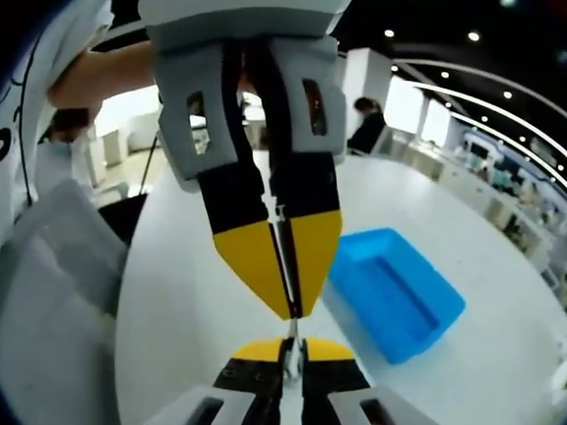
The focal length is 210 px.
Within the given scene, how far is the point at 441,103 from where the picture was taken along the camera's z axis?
127.57 inches

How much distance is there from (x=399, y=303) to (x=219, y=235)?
0.273 metres

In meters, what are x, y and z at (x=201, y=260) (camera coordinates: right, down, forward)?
(-0.119, 0.066, 0.279)

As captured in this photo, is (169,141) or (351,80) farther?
(351,80)

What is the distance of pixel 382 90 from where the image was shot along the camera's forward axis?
280.5 centimetres

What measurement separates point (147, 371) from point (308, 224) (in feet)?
0.709

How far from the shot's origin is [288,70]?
7.3 centimetres

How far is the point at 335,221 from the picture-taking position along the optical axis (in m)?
0.085

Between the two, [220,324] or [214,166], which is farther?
[220,324]

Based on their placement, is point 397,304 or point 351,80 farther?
point 351,80

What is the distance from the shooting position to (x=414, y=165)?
225.6 cm

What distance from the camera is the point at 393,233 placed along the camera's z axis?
0.969 ft

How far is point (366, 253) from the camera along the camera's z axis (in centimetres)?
29.9

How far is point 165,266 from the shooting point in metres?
0.258

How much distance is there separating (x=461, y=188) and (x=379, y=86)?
219.3 cm

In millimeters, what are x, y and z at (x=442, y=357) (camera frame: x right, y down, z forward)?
(204, 180, 158)

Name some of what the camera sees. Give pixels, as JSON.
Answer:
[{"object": "tweezers", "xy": [292, 332]}]
